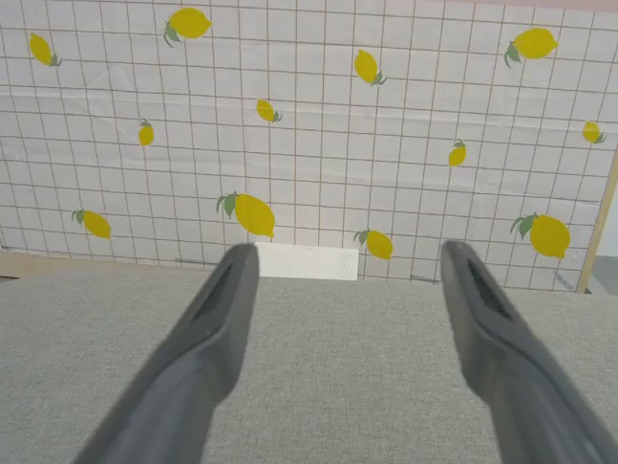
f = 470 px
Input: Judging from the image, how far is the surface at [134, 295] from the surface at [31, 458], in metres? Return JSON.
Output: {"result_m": 0.172}
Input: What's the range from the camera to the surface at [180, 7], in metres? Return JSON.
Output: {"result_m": 0.801}
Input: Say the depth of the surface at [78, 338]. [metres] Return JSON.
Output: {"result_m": 0.358}
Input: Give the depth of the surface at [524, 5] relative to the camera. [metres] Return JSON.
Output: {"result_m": 0.742}
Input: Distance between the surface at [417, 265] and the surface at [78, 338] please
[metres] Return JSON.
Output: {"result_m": 0.729}
